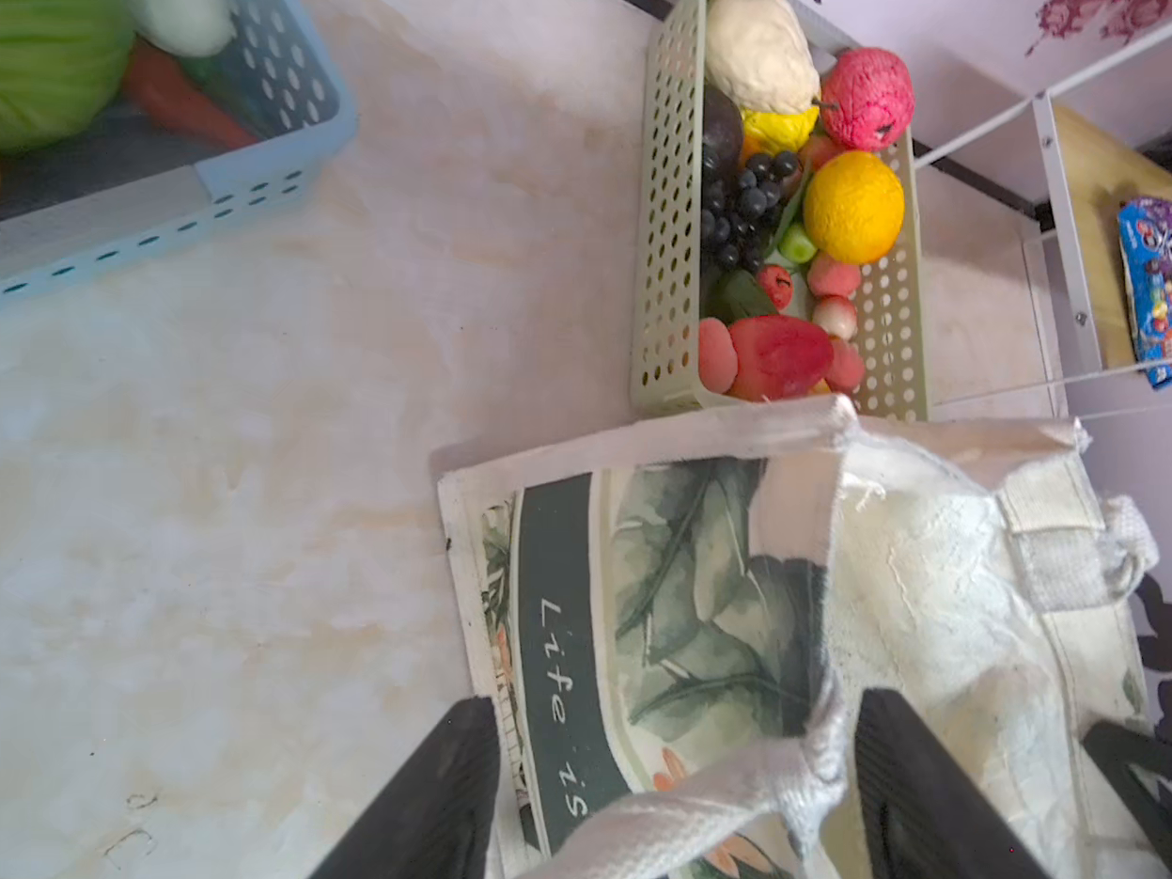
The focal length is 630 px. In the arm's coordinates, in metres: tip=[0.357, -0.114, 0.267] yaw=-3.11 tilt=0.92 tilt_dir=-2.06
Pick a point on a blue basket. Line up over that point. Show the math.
Blue basket: pixel (64, 242)
Spot straight below the gripper: (374, 632)
Offset right in the picture ≈ -0.119 m
Offset up in the picture ≈ 0.120 m
Picture right, in the arm's axes = (cos(yaw), sin(yaw)) = (cos(-3.11), sin(-3.11)) = (-1.000, -0.032)
Picture up, in the arm's axes = (-sin(yaw), cos(yaw)) = (0.032, -1.000)
Move = offset right * picture right + offset up * picture up = -0.119 * (-1.000, -0.032) + 0.120 * (0.032, -1.000) = (0.123, -0.116) m
New position = tip + move = (0.357, -0.114) + (0.123, -0.116) = (0.480, -0.230) m
Distance to move = sqrt(0.123^2 + (-0.116)^2) = 0.169 m
Lined up before moving (within 0.02 m)? 0.169 >= 0.02, so no
